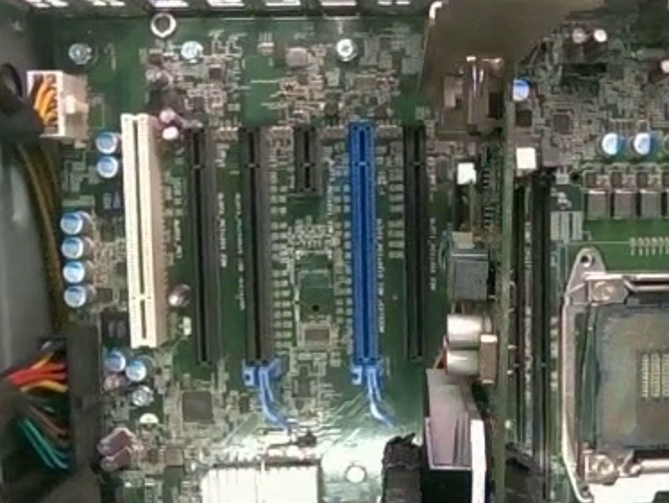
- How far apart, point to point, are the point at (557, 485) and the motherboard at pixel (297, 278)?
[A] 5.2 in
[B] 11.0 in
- [A]
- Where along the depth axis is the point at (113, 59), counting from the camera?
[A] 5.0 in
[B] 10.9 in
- [B]
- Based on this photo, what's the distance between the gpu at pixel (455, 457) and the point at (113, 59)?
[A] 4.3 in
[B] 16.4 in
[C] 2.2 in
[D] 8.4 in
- [D]
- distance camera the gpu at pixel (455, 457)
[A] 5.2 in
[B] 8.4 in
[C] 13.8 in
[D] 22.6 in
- [A]
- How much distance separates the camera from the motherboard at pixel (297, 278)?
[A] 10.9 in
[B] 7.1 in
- [A]
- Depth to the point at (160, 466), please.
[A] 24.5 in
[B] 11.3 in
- [B]
